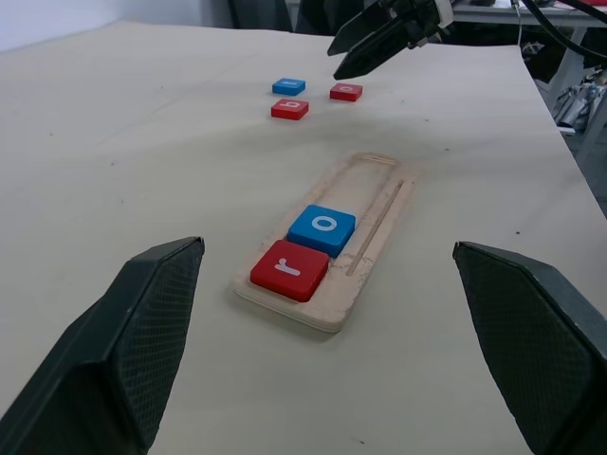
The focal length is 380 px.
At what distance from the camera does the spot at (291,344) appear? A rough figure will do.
7 inches
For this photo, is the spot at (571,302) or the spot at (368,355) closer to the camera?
The spot at (571,302)
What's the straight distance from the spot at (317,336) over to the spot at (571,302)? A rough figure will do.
5 inches
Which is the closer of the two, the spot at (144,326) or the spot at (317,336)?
The spot at (144,326)
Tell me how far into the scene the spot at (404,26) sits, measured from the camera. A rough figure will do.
13 inches
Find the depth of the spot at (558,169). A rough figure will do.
13 inches
